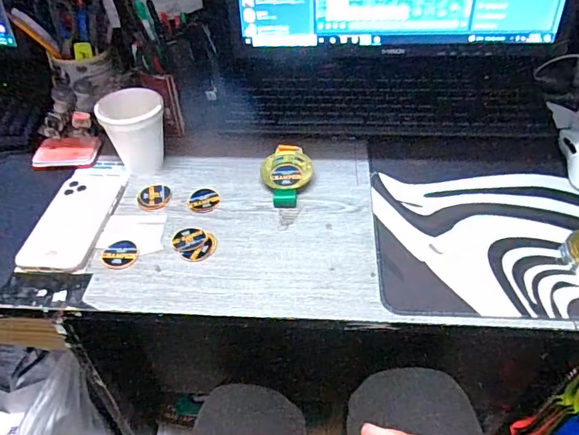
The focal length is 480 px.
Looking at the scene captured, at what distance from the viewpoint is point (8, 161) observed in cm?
63.2

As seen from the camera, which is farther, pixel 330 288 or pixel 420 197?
pixel 420 197

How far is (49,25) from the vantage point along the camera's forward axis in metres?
0.644

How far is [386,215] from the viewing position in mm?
557

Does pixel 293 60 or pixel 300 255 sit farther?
pixel 293 60

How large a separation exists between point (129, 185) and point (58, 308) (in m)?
0.188

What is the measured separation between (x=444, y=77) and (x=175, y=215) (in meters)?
0.415

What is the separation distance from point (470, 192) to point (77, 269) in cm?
46.1

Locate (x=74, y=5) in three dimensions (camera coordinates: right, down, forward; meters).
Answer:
(-0.285, -0.281, 0.639)

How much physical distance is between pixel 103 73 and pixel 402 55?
1.371 ft

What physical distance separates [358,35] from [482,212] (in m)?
0.290

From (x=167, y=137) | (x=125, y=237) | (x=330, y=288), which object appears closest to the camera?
(x=330, y=288)

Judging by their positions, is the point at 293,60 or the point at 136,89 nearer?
the point at 136,89

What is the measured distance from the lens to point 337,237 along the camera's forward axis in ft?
1.764

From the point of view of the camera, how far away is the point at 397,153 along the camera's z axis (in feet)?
2.164

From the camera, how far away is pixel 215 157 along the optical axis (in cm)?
65.2

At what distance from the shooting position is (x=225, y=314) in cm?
46.3

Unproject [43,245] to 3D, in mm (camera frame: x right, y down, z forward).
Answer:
(-266, 31, 521)

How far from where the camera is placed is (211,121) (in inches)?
26.45

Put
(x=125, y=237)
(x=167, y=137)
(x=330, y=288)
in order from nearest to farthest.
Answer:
(x=330, y=288) → (x=125, y=237) → (x=167, y=137)

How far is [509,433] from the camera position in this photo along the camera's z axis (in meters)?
0.627

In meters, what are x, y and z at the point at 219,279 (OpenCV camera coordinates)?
(-0.072, 0.064, 0.495)

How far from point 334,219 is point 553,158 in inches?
12.17
